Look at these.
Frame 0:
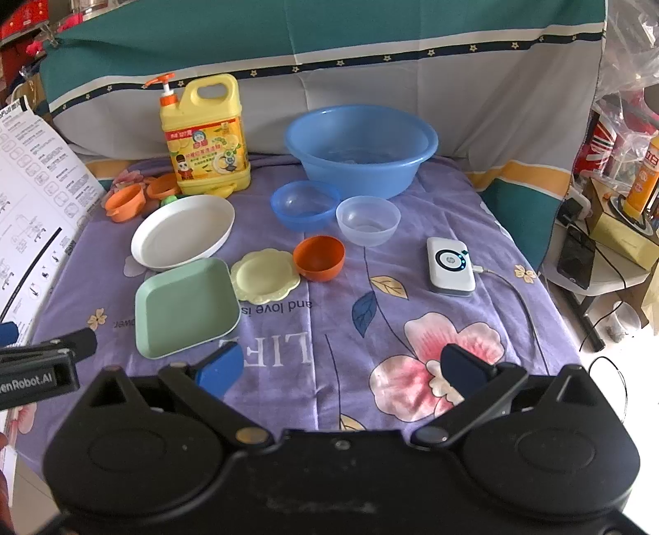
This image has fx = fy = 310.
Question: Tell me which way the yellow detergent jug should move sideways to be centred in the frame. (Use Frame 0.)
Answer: right

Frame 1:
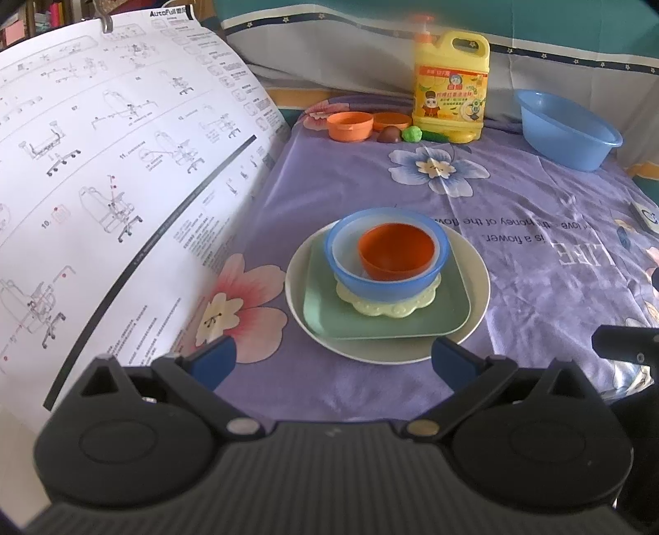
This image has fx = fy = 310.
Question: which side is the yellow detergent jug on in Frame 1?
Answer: right

